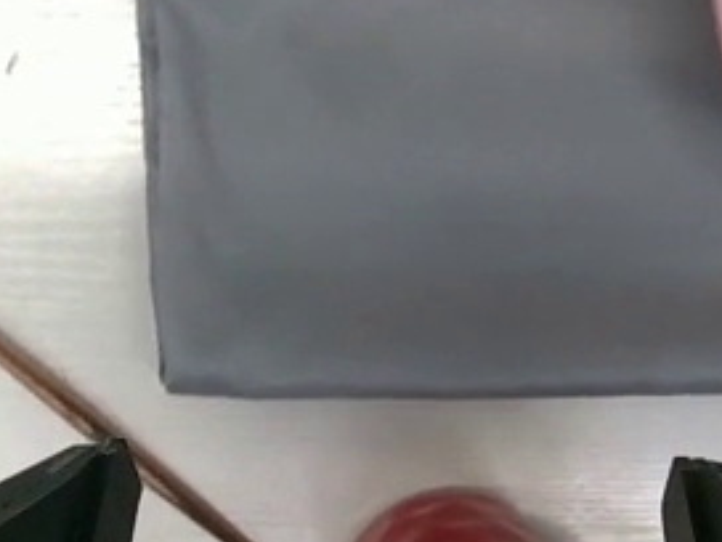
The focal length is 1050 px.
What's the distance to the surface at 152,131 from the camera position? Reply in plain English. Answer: Approximately 347 millimetres.
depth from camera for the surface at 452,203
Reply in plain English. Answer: The surface at 452,203 sits about 362 millimetres away.
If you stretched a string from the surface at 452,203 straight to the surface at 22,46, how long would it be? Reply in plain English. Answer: Somewhere around 147 millimetres.
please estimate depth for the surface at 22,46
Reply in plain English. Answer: Somewhere near 341 millimetres.
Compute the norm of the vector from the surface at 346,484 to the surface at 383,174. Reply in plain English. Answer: About 113 millimetres, straight-line.
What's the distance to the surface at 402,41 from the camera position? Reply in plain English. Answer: Around 351 millimetres.
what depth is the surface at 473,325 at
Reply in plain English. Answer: I'd say 369 millimetres.
